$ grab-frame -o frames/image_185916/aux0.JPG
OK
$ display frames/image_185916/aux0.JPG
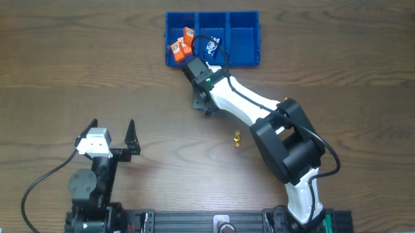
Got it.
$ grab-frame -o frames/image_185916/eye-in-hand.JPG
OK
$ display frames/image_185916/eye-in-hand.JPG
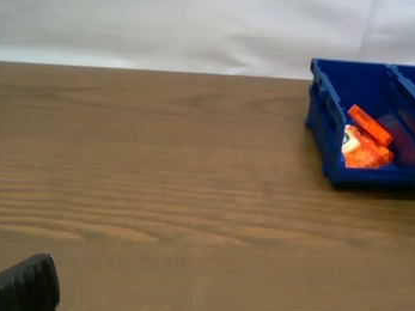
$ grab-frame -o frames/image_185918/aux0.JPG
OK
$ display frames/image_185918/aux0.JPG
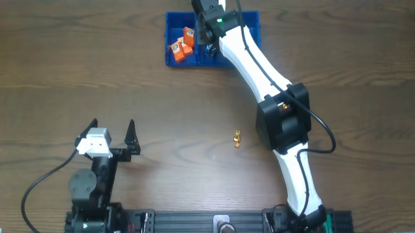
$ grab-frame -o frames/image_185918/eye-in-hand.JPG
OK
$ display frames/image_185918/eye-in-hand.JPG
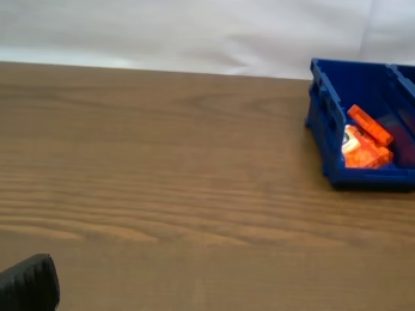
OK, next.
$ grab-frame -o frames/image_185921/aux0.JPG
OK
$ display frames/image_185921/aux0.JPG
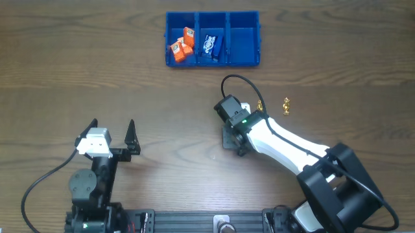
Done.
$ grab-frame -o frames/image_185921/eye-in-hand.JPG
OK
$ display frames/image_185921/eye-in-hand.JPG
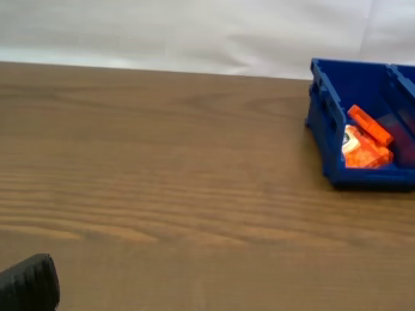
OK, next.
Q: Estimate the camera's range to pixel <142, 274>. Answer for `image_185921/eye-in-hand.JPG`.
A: Around 300 millimeters.
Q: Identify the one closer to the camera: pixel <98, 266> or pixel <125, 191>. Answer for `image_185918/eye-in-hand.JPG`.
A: Pixel <98, 266>.
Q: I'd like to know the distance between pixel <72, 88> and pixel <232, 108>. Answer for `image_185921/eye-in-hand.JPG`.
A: Around 225 millimeters.
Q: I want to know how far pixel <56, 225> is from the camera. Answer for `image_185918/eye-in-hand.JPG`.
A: Around 338 millimeters.
